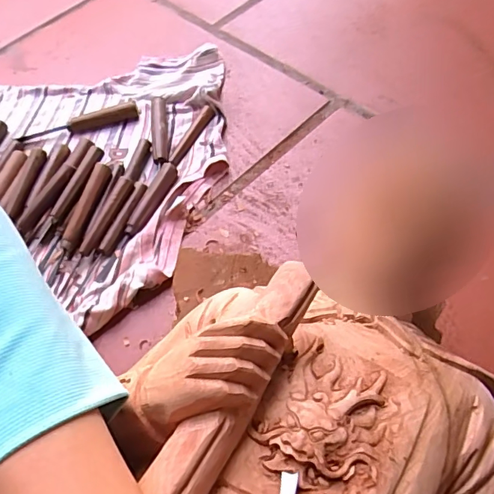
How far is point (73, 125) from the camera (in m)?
0.68
